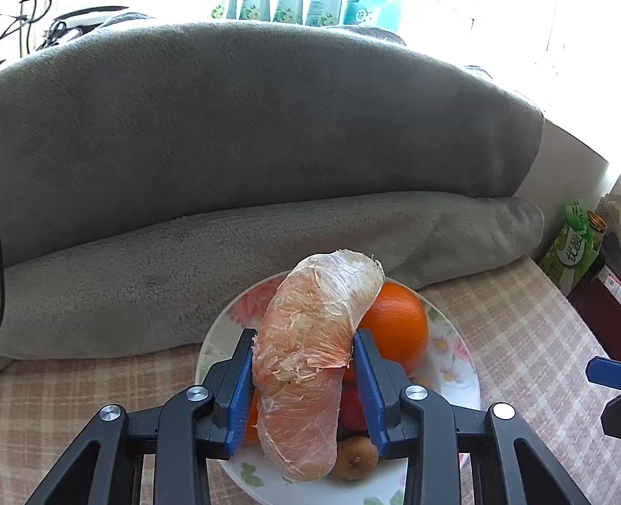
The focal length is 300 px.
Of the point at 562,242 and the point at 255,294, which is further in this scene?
the point at 562,242

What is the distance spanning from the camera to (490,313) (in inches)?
10.19

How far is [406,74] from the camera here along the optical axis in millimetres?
180

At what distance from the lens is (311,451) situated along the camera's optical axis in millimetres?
90

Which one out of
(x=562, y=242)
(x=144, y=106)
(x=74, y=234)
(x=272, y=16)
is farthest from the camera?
(x=562, y=242)

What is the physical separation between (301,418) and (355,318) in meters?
0.046

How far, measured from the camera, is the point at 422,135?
221mm

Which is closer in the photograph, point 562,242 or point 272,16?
point 272,16

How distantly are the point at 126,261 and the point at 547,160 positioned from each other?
53.9 cm

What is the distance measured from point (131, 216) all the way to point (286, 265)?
11.3cm

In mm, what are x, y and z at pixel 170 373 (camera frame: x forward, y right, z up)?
(176, -95, -82)

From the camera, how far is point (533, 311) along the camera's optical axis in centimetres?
26.9

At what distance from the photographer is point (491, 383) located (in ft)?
0.654

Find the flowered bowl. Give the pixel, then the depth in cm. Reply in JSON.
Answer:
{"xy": [458, 369], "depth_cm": 17.7}

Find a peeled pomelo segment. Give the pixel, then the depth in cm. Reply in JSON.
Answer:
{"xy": [308, 364], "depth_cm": 9.4}

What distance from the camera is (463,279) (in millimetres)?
290

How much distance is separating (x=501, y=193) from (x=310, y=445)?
365 mm

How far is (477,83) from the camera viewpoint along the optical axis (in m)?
0.206

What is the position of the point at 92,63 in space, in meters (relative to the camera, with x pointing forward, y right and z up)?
(0.102, -0.114, 0.101)
